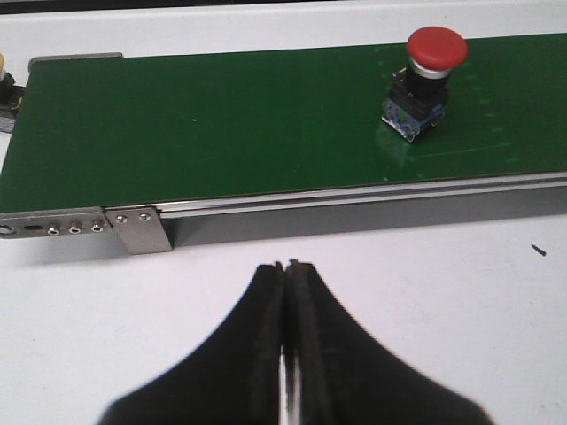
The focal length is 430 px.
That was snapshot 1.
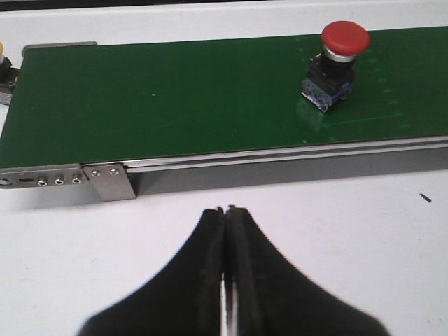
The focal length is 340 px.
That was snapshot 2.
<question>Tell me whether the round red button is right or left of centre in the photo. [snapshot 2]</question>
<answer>Right</answer>
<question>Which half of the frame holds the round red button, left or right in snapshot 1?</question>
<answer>Right</answer>
